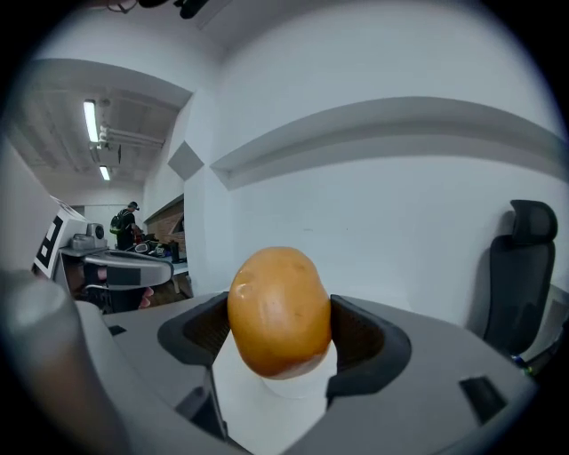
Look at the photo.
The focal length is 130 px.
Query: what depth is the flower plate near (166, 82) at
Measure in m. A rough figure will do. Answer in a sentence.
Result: I can't tell, because I don't see any flower plate.
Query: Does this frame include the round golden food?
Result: Yes.
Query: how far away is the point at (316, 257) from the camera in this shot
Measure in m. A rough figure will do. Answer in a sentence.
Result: The point at (316, 257) sits about 0.59 metres away.
